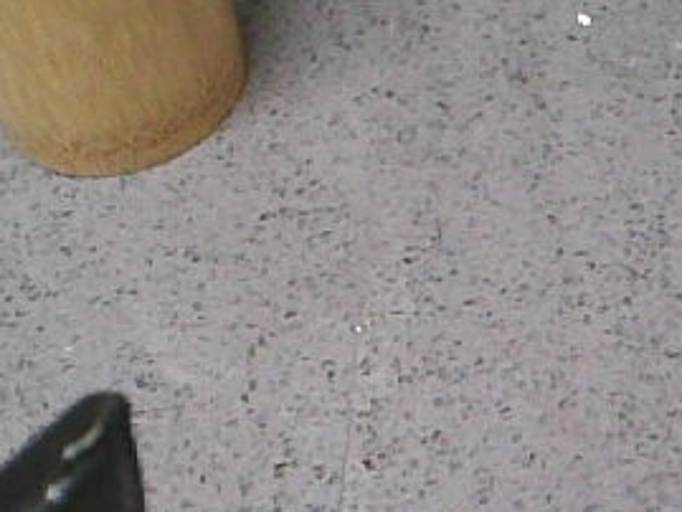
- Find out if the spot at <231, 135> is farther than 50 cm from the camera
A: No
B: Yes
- A: No
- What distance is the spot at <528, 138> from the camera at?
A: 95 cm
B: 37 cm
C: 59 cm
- B: 37 cm
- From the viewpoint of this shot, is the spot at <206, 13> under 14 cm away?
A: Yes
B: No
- B: No
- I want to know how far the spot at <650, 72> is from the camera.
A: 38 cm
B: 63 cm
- A: 38 cm
